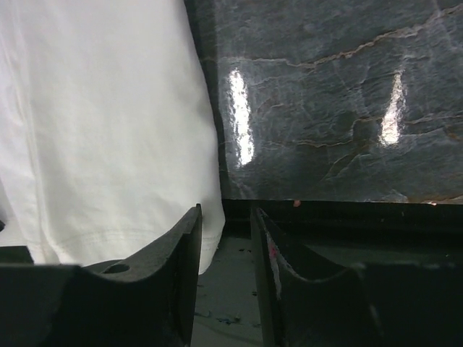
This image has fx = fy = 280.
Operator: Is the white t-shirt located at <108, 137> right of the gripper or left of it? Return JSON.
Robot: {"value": "left"}
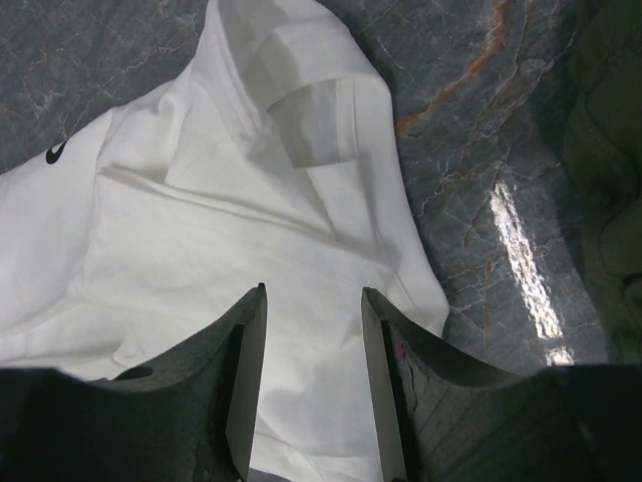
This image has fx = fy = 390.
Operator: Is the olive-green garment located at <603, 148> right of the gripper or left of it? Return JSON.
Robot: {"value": "right"}
